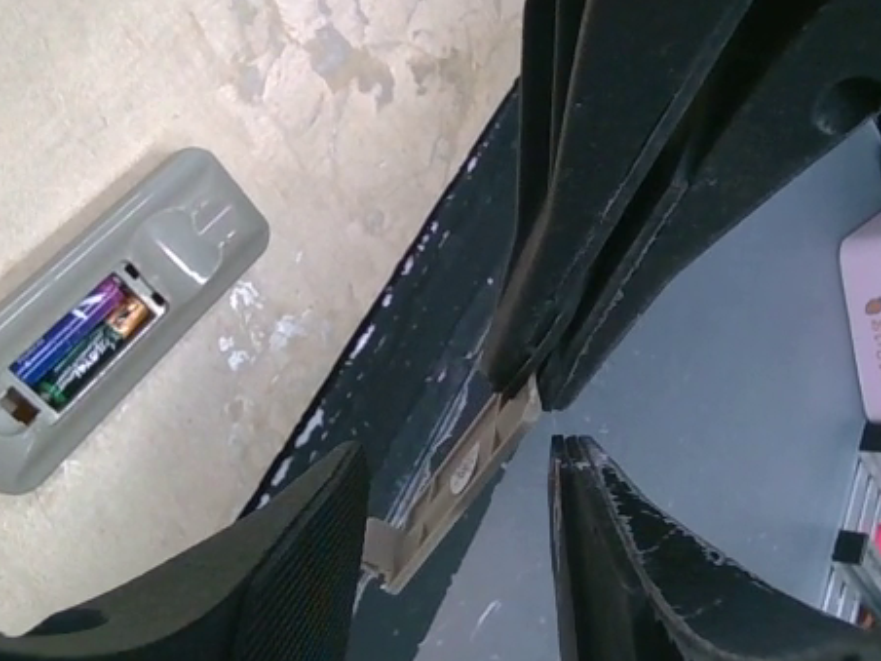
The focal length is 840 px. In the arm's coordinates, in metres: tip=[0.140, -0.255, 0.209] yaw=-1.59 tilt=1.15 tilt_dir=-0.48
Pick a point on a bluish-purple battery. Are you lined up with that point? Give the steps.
Bluish-purple battery: pixel (90, 312)
Going straight down, the gripper lands at: (95, 428)
Error right in the image ≈ -0.005 m
Error up in the image ≈ 0.038 m
Image right, in the arm's axes = (cos(yaw), sin(yaw)) = (cos(-1.59), sin(-1.59)) = (-0.019, -1.000)
Image up, in the arm's axes = (-sin(yaw), cos(yaw)) = (1.000, -0.019)
Move = error right * image right + error up * image up = -0.005 * (-0.019, -1.000) + 0.038 * (1.000, -0.019) = (0.038, 0.004) m
Goal = tip + move = (0.140, -0.255) + (0.038, 0.004) = (0.178, -0.251) m
Distance to move = sqrt(0.038^2 + 0.004^2) = 0.038 m
Lined up (within 0.02 m)? 0.038 >= 0.02, so no
